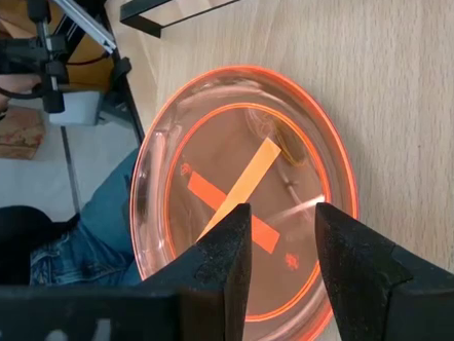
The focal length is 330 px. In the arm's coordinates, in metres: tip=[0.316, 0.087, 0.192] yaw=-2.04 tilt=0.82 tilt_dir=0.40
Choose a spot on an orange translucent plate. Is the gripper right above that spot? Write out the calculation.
Orange translucent plate: pixel (242, 145)
Spot straight below the gripper: (352, 212)
Gap right in the picture ≈ -0.061 m
Gap up in the picture ≈ 0.037 m
Picture right, in the arm's axes = (cos(yaw), sin(yaw)) = (cos(-2.04), sin(-2.04)) = (-0.452, -0.892)
Picture up, in the arm's axes = (-sin(yaw), cos(yaw)) = (0.892, -0.452)
Move = gap right × picture right + gap up × picture up = -0.061 × (-0.452, -0.892) + 0.037 × (0.892, -0.452) = (0.061, 0.038) m
New position = tip + move = (0.316, 0.087) + (0.061, 0.038) = (0.377, 0.125) m
Distance to move = √(0.061² + 0.038²) = 0.072 m
Lined up (within 0.02 m)? 0.072 ≥ 0.02, so no
